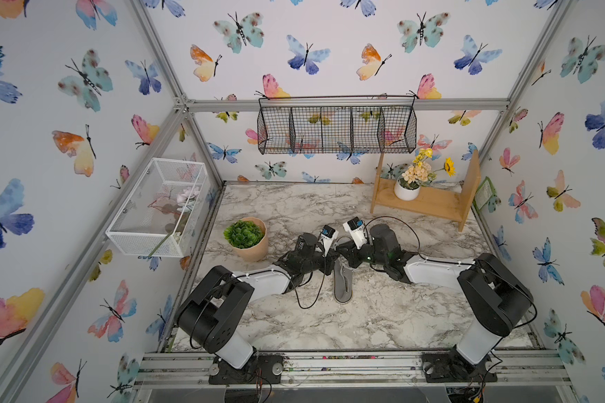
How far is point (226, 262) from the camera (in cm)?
97.9
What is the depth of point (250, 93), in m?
0.943
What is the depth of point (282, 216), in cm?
111.5
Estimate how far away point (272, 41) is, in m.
0.825
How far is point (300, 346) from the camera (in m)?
0.799
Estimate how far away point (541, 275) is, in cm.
84.7
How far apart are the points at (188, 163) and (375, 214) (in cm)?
72.0
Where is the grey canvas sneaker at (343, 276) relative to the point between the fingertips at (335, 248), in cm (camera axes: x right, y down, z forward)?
2.6, 9.8, 1.4
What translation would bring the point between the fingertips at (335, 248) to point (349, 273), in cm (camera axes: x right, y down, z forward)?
4.7, 8.8, 2.0
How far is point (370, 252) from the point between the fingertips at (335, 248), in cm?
14.6
